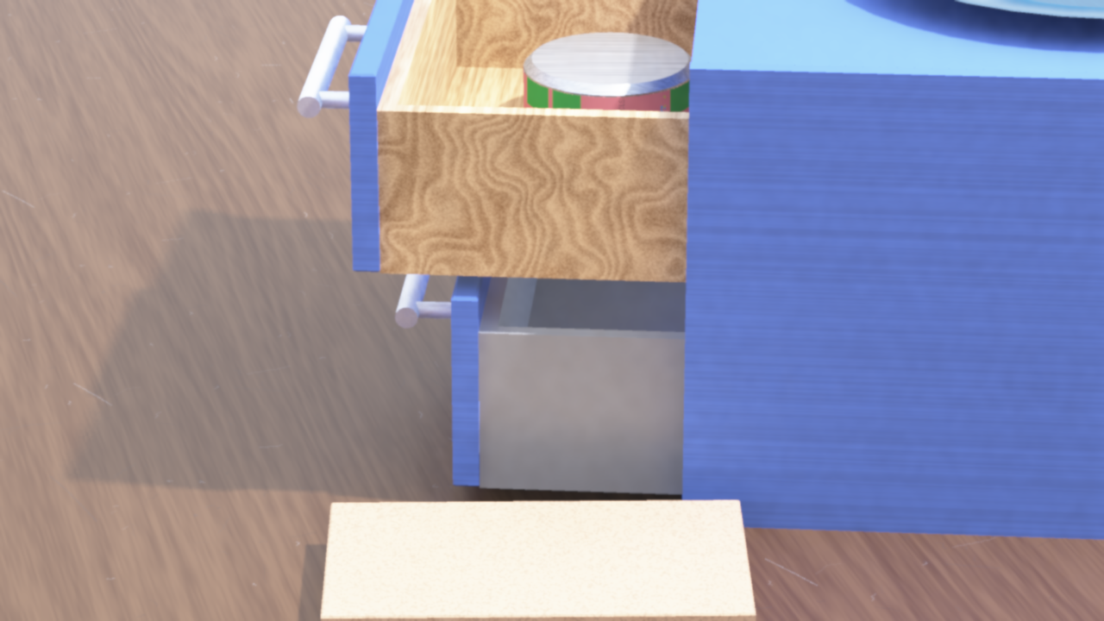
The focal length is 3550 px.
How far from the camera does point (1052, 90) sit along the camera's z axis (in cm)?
151.7

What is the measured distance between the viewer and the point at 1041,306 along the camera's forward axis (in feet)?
5.109

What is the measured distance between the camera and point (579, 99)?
1.708 meters

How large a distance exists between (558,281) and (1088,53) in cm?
38.9

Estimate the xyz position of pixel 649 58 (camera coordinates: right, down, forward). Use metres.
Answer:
(0.048, -0.124, 1.741)

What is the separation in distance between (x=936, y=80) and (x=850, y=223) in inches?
2.96

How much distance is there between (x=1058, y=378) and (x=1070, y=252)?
6.0 centimetres

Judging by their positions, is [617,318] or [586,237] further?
[617,318]

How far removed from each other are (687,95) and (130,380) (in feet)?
1.015

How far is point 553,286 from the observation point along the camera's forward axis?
72.33 inches

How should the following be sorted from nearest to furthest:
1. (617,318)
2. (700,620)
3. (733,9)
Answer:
(700,620)
(733,9)
(617,318)

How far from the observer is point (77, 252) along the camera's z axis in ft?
6.264

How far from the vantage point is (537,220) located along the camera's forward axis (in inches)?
61.98

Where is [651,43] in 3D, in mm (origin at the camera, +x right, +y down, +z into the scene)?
(49, -132, 1762)

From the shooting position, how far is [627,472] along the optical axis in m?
1.620

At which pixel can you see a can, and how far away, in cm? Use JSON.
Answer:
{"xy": [608, 74], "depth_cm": 172.0}

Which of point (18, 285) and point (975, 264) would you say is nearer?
point (975, 264)

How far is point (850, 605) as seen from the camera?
154.3cm
